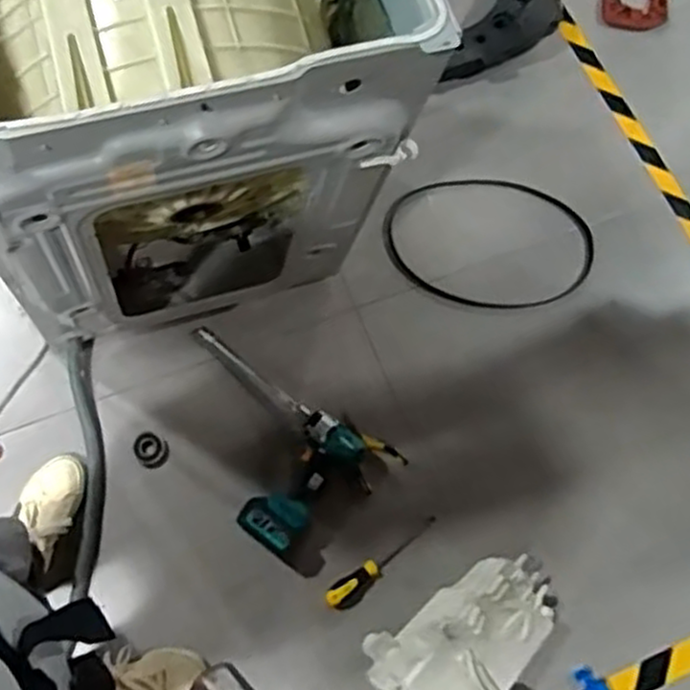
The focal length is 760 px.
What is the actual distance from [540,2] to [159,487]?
53.59 inches

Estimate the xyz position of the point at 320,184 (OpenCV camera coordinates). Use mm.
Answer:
(-35, -219, 1011)

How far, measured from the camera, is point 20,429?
1.353 m

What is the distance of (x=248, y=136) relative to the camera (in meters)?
0.814

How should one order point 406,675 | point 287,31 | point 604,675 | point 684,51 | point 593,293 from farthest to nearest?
1. point 684,51
2. point 593,293
3. point 604,675
4. point 406,675
5. point 287,31

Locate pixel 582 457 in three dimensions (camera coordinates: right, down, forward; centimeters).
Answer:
(43.6, 20.2, 152.8)

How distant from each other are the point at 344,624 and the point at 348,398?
388mm

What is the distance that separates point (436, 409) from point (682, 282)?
60.3cm

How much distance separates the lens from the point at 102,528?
134.3cm

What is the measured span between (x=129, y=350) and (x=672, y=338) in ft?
3.512

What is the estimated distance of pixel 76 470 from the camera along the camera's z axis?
1340 millimetres

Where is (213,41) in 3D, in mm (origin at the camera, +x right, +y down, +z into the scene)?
(-154, -354, 837)

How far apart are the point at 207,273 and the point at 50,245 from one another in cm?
60.4

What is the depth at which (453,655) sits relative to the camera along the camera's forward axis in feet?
4.281

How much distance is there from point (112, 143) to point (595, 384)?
3.652 ft

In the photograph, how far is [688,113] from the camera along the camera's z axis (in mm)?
1791

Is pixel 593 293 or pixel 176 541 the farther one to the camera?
pixel 593 293

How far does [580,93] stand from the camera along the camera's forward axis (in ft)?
5.724

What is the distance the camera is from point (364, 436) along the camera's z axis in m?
1.470

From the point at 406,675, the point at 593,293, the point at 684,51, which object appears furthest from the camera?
the point at 684,51

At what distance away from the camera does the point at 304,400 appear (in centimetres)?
144.2

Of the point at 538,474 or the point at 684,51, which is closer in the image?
the point at 538,474
